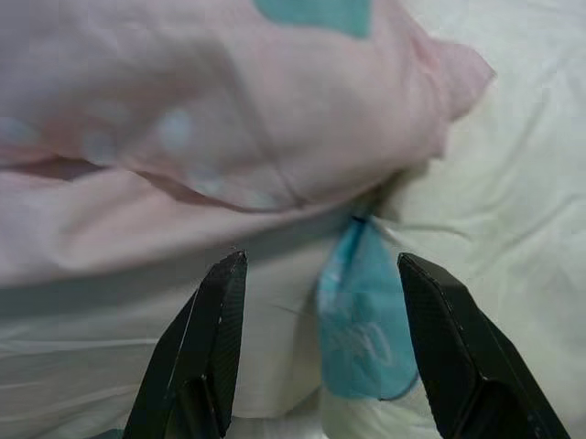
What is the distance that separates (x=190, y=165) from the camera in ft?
0.45

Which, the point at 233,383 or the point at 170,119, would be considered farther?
the point at 170,119

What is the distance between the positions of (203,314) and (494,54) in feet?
0.59

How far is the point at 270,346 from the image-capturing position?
9.05 inches

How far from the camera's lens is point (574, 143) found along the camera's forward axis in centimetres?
16.5

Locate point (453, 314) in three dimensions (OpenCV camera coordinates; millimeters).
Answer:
(35, 23, 80)

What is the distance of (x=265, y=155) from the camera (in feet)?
0.42

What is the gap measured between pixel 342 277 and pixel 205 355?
0.11 metres

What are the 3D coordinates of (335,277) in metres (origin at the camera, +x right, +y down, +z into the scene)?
(0.018, 0.031, 0.174)

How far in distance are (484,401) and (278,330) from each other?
160 mm

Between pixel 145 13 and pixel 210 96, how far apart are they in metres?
0.03

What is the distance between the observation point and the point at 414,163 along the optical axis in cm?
14.7

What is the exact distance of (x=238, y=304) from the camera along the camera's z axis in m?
0.10

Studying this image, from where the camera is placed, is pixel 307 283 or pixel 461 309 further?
pixel 307 283

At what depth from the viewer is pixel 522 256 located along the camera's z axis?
15.9 cm

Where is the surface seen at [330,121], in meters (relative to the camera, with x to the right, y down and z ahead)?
(0.011, -0.030, 0.119)

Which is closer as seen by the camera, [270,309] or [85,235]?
[85,235]

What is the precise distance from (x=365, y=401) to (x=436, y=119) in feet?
0.41

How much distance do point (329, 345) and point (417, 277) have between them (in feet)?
0.30

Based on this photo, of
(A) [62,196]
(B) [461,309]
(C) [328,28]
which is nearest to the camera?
(B) [461,309]

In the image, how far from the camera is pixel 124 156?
139 mm

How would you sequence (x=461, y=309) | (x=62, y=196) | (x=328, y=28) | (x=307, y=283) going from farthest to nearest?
1. (x=307, y=283)
2. (x=62, y=196)
3. (x=328, y=28)
4. (x=461, y=309)

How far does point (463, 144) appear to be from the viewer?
0.521ft
